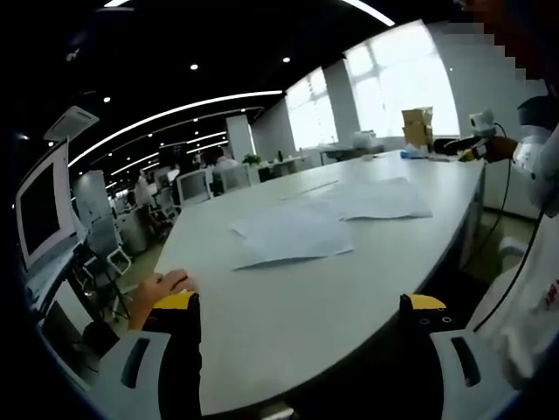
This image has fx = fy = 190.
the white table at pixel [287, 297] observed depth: 0.22 metres
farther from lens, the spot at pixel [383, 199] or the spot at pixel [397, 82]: the spot at pixel [397, 82]
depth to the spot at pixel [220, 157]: 2.60 metres
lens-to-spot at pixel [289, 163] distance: 3.69 metres
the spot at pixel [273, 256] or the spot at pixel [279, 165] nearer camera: the spot at pixel [273, 256]
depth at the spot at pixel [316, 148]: 4.13 metres
